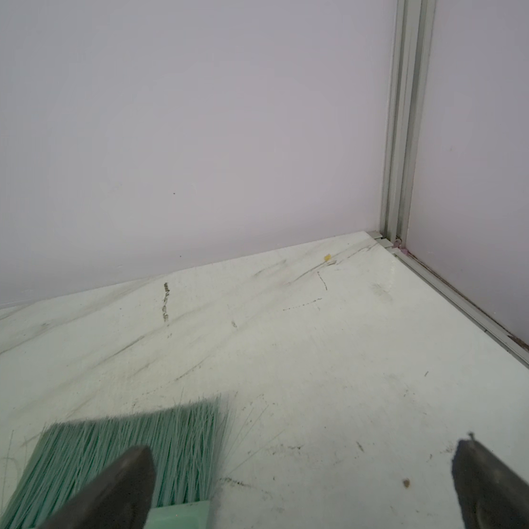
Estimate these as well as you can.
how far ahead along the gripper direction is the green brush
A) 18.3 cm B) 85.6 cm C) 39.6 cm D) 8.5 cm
D
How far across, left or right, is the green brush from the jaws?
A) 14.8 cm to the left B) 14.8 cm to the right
A
